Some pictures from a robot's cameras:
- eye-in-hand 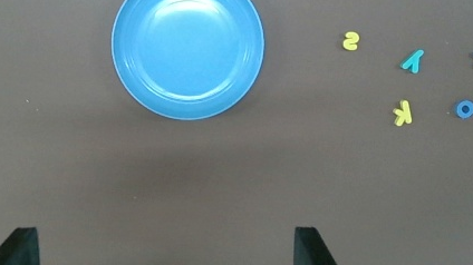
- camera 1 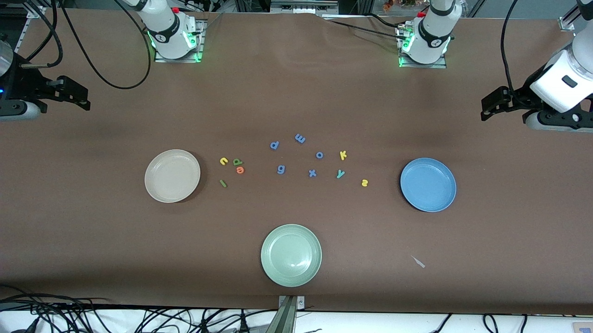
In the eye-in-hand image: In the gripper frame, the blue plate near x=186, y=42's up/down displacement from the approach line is 2.6 in up.
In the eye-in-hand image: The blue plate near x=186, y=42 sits 22.7 in from the camera.
